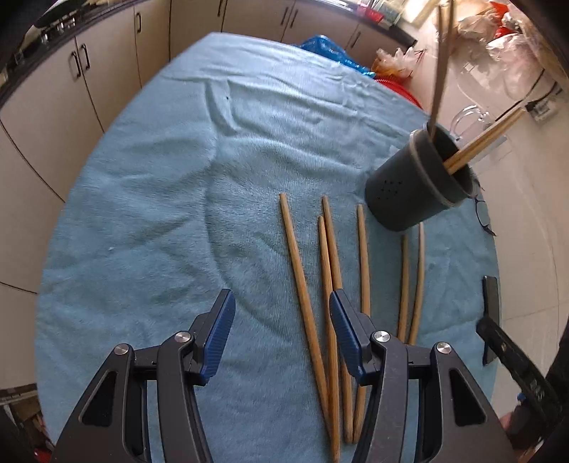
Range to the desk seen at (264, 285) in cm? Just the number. 16.2
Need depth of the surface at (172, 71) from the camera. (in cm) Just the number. 21.6
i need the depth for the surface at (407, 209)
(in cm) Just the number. 18.1
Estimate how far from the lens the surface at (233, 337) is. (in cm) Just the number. 14.2
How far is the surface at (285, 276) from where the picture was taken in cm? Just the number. 16.8
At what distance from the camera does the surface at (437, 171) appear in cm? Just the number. 13.5
